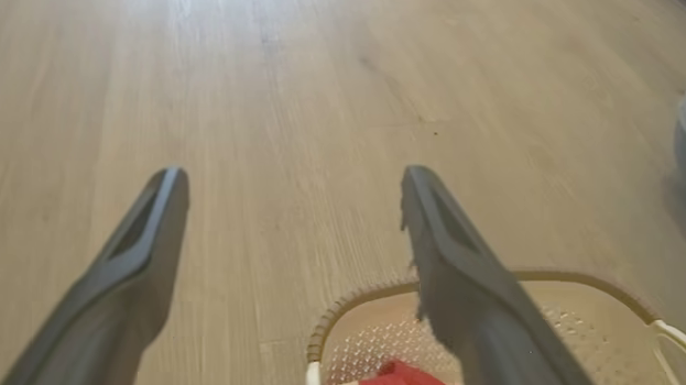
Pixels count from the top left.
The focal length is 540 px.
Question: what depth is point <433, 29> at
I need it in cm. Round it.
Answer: 103 centimetres

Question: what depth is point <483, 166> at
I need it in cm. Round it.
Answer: 81 centimetres

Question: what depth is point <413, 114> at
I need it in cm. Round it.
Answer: 86 centimetres

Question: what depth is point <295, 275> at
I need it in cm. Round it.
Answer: 65 centimetres

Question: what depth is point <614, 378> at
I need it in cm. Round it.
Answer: 51 centimetres

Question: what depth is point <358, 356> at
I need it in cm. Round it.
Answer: 50 centimetres

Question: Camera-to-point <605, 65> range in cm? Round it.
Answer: 101 centimetres

